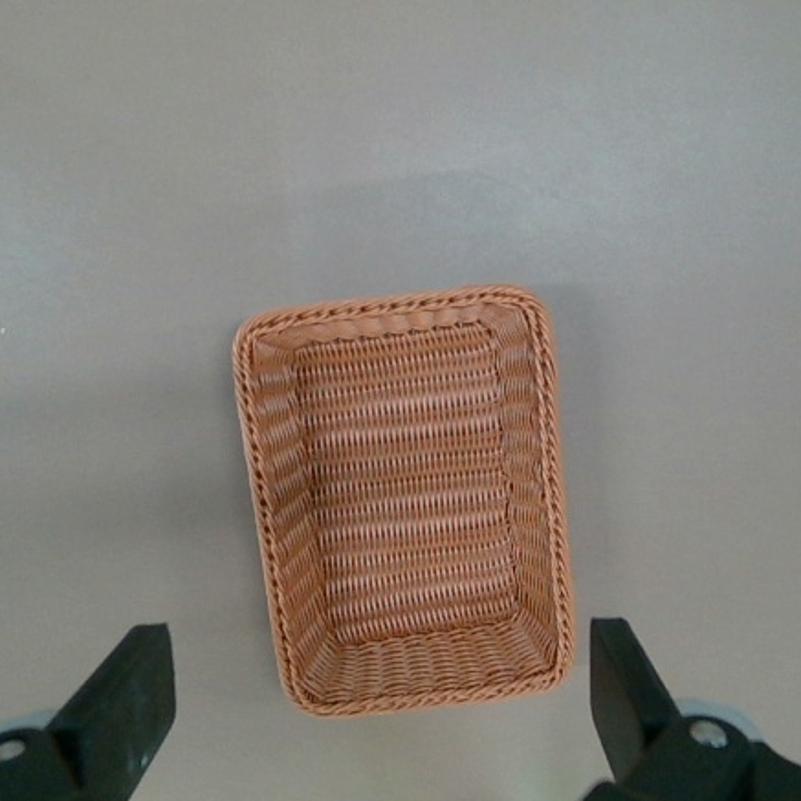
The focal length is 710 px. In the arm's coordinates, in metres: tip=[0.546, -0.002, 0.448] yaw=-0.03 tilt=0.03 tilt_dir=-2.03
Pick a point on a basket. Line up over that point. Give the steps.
Basket: at (398, 413)
Where the gripper would land: (416, 373)
Gap right in the image ≈ -0.016 m
Gap up in the image ≈ -0.033 m
Image right, in the arm's axes = (cos(yaw), sin(yaw)) = (cos(-0.03), sin(-0.03)) = (1.000, -0.030)
Image up, in the arm's axes = (-sin(yaw), cos(yaw)) = (0.030, 1.000)
Move = gap right × image right + gap up × image up = -0.016 × (1.000, -0.030) + (-0.033) × (0.030, 1.000) = (-0.017, -0.033) m
New position = tip + move = (0.546, -0.002) + (-0.017, -0.033) = (0.529, -0.035) m
Distance to move = √((-0.017)² + (-0.033)²) = 0.037 m
Lined up already (within 0.02 m)? 0.037 ≥ 0.02, so no
